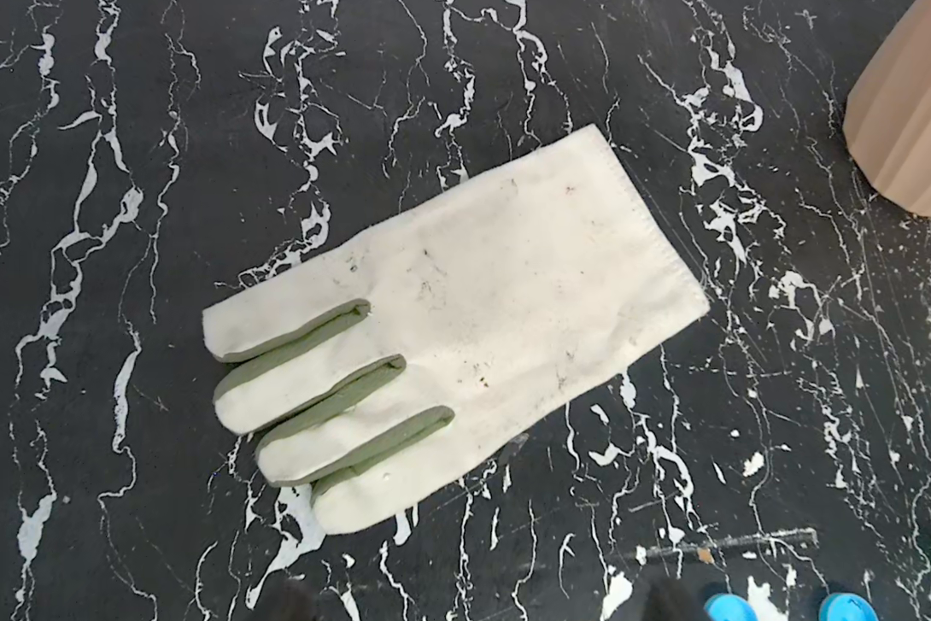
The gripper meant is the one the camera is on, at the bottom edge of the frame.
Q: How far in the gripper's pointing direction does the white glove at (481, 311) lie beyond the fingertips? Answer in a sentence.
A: Along the gripper's pointing direction, the white glove at (481, 311) lies ahead of the fingertips by 21.2 centimeters.
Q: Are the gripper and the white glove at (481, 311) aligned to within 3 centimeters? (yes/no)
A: no
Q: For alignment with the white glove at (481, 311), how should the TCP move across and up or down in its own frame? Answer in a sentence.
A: It's 0.1 centimeters left and 6.5 centimeters down in the gripper's frame.
